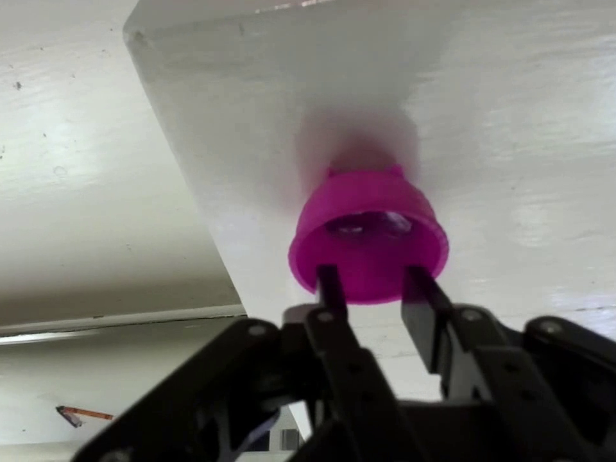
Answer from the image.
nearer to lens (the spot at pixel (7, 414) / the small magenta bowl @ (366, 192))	the small magenta bowl @ (366, 192)
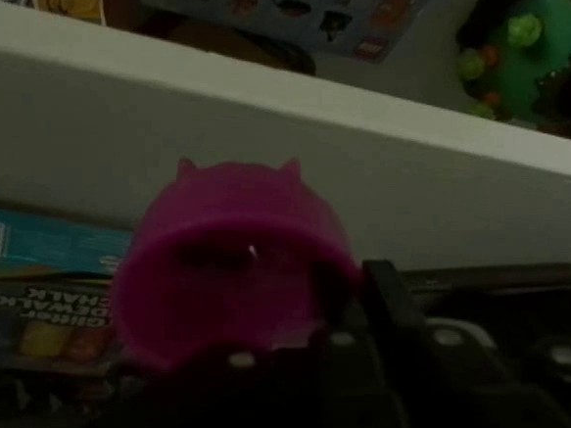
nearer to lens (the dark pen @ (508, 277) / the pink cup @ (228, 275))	the pink cup
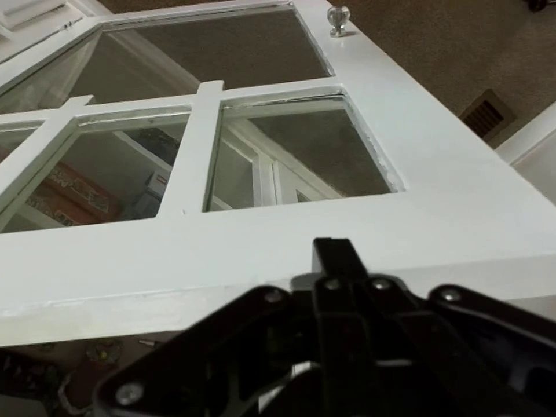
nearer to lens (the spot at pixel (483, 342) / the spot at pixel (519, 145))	the spot at pixel (483, 342)
